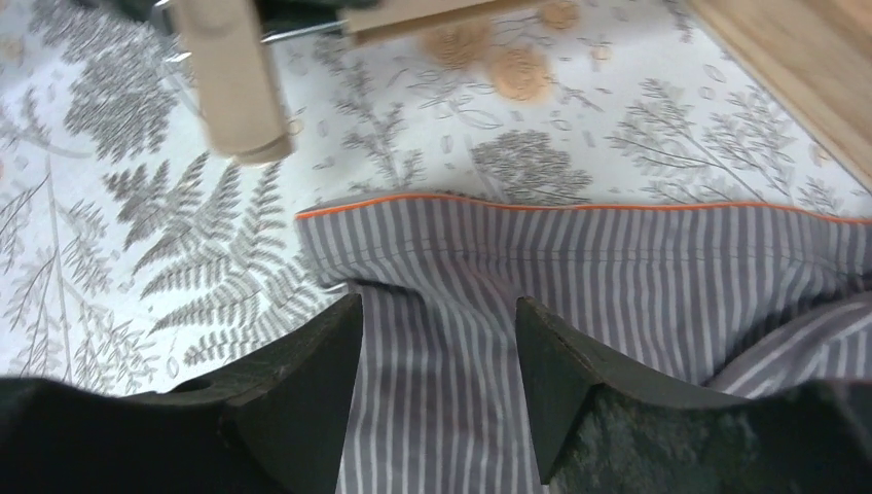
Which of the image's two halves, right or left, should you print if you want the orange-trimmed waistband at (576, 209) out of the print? left
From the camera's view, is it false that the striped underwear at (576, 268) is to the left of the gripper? yes
